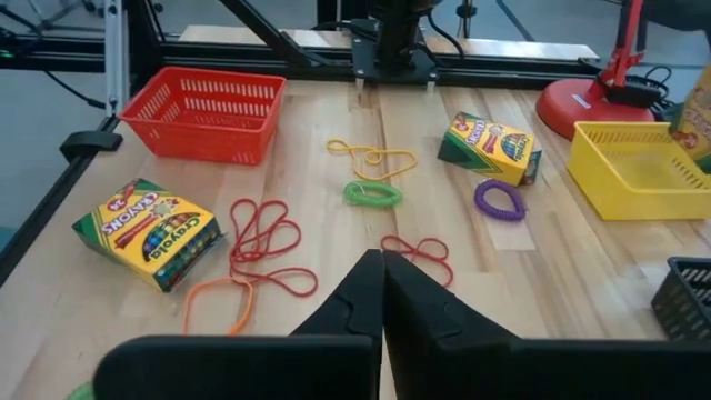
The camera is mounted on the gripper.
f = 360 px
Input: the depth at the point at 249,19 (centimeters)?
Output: Close to 48.4 centimeters.
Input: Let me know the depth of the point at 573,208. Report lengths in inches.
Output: 15.5 inches from the camera.
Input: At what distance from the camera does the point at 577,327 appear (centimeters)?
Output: The point at 577,327 sits about 29.8 centimeters away.
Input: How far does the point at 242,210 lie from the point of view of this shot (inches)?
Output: About 14.3 inches from the camera.
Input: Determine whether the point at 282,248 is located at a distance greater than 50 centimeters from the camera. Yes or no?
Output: no
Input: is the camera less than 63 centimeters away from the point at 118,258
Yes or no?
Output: yes
